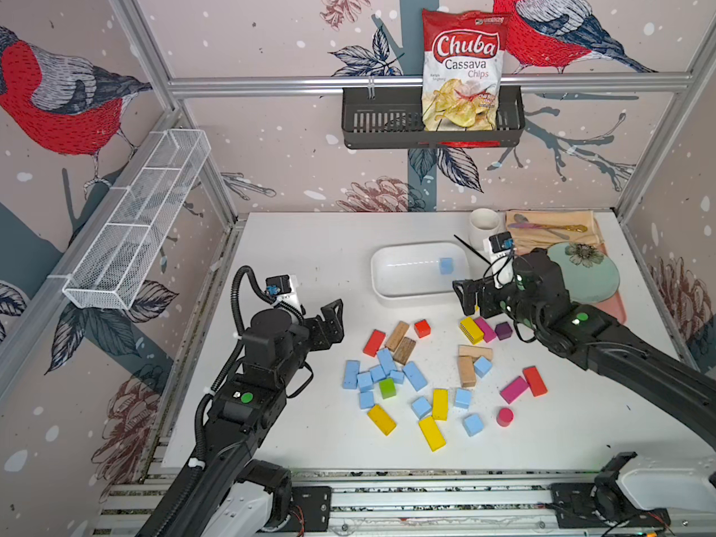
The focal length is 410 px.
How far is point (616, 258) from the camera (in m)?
1.11
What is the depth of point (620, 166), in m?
1.15
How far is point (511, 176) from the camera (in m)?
1.18
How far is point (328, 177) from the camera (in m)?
1.18
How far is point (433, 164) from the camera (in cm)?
115.1
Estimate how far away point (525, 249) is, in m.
1.12
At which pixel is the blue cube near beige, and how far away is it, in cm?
(481, 367), 89.7 cm
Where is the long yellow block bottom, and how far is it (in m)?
(429, 424), 0.840 m
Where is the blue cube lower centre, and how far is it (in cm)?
(421, 406), 85.2 cm
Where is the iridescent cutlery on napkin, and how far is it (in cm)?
(521, 222), 119.0 cm
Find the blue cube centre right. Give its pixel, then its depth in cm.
(463, 399), 87.0 cm
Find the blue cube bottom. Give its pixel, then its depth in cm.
(472, 425), 82.9 cm
